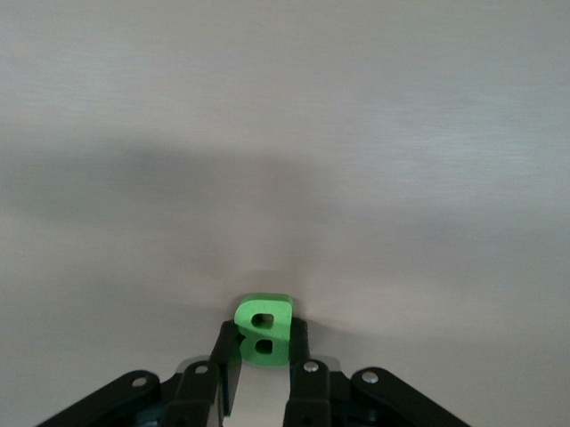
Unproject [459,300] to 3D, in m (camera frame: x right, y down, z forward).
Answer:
(0.079, 0.039, 0.157)

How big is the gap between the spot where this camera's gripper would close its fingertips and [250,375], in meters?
0.018

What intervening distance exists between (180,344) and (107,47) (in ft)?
0.442

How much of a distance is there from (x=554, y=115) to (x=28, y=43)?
0.224 metres

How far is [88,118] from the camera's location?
0.147 metres

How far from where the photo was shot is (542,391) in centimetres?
16.3

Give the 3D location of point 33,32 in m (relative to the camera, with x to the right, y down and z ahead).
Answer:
(-0.106, -0.076, 0.143)

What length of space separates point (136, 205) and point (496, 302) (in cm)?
16.9

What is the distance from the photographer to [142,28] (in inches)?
5.59

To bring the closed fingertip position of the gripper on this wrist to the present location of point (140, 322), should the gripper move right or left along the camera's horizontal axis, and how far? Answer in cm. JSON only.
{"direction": "left", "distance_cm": 5.8}

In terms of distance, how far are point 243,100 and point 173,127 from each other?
3.2 cm

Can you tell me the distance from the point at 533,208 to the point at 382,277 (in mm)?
73

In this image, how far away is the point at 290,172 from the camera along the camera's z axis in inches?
5.87

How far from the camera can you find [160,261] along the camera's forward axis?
155 mm

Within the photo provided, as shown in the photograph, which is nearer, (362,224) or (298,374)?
(298,374)

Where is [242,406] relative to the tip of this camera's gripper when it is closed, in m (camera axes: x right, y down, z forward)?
(-0.011, 0.033, 0.002)

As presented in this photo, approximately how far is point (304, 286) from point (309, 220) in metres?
0.030

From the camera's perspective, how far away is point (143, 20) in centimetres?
14.1

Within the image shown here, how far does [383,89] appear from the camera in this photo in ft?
0.473

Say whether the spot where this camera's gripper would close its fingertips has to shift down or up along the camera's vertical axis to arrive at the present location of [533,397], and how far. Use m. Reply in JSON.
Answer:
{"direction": "down", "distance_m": 0.027}

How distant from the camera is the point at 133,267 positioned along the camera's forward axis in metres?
0.156

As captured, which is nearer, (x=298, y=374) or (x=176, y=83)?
(x=298, y=374)

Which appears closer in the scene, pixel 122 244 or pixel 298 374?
pixel 298 374

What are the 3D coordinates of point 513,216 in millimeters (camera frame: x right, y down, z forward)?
(100, 1, 151)

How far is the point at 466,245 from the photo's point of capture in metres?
0.153
